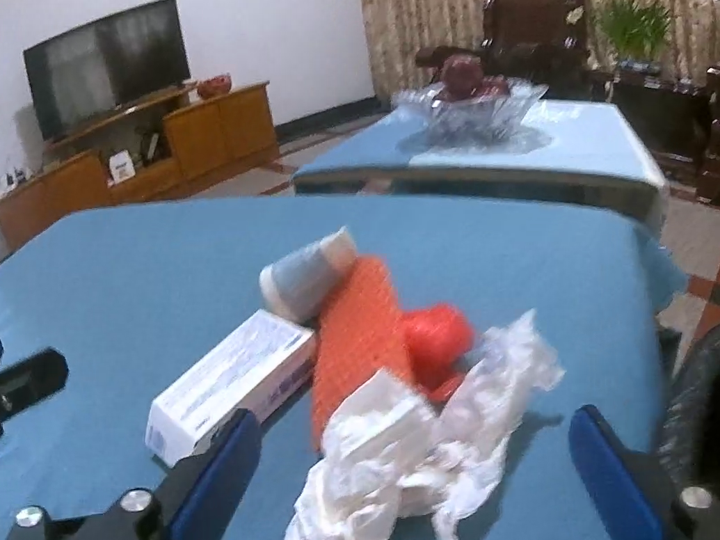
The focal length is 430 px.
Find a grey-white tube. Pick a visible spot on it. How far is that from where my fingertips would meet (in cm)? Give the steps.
Where the fingertips would meet: at (418, 411), depth: about 12.9 cm
Grey-white tube: at (311, 272), depth: about 28.5 cm
Forward = object depth - fingertip depth = 28.5 - 12.9 = 15.6 cm
Right of the fingertips: about -7.1 cm
Down from the fingertips: about -5.1 cm
Straight-line distance = sqrt(forward^2 + right^2 + down^2) = sqrt(15.6^2 + (-7.1)^2 + (-5.1)^2) = 17.9 cm
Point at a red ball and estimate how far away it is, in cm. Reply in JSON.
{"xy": [436, 338], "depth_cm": 23.5}
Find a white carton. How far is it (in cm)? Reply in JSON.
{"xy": [231, 383], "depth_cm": 23.1}
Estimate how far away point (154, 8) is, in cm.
194.6
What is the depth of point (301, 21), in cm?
298.1
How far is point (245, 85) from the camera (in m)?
2.600
